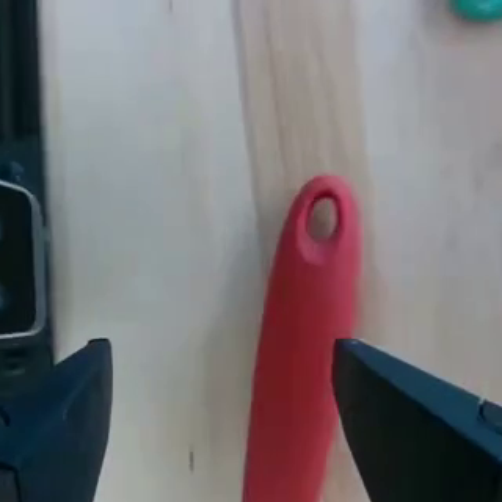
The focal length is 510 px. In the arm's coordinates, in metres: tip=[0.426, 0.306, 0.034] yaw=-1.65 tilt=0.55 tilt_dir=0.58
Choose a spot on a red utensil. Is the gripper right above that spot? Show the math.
Red utensil: at (308, 319)
Going straight down, the gripper lands at: (264, 354)
Gap right in the picture ≈ 0.012 m
Gap up in the picture ≈ 0.009 m
Picture right, in the arm's axes = (cos(yaw), sin(yaw)) = (cos(-1.65), sin(-1.65)) = (-0.079, -0.997)
Picture up, in the arm's axes = (-sin(yaw), cos(yaw)) = (0.997, -0.079)
Move = gap right · picture right + gap up · picture up = 0.012 · (-0.079, -0.997) + 0.009 · (0.997, -0.079) = (0.008, -0.013) m
Goal = tip + move = (0.426, 0.306) + (0.008, -0.013) = (0.434, 0.293) m
Length of the move = √(0.008² + (-0.013)²) = 0.015 m
Lined up (within 0.02 m)? 0.015 < 0.02, so yes
